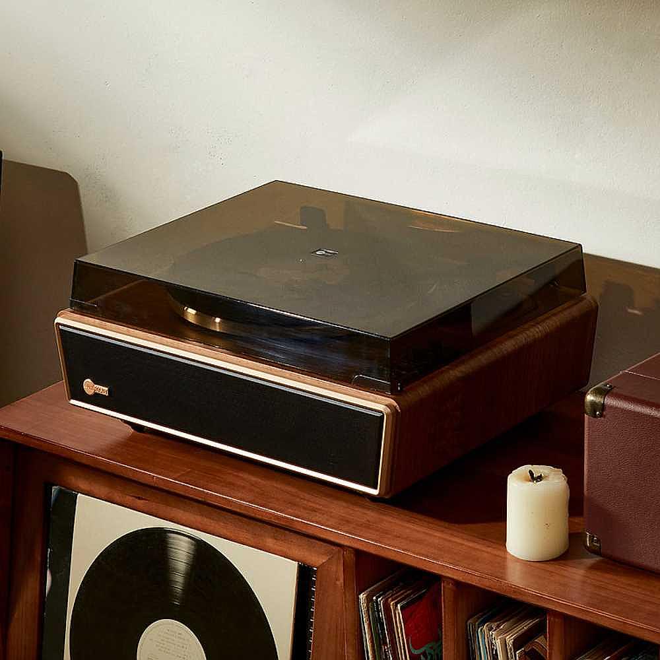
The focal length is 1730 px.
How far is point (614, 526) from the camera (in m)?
1.661
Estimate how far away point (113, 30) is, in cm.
229.9
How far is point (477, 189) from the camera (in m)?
2.080
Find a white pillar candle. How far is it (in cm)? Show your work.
Position in the image: (536, 513)
Endpoints: (536, 561), (537, 465)
Apparent span = √((537 − 536)² + (561 − 465)²) = 96 px
Physical span ≈ 9.3 cm
Depth = focal length × physical span ÷ apparent span = 1730 × 9.3 ÷ 96 = 167.6 cm
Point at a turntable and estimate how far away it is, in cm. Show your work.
Position in the image: (329, 332)
Endpoints: (56, 324), (591, 336)
Apparent span = √((591 − 56)² + (336 − 324)²) = 535 px
Physical span ≈ 56.2 cm
Depth = focal length × physical span ÷ apparent span = 1730 × 56.2 ÷ 535 = 181.7 cm
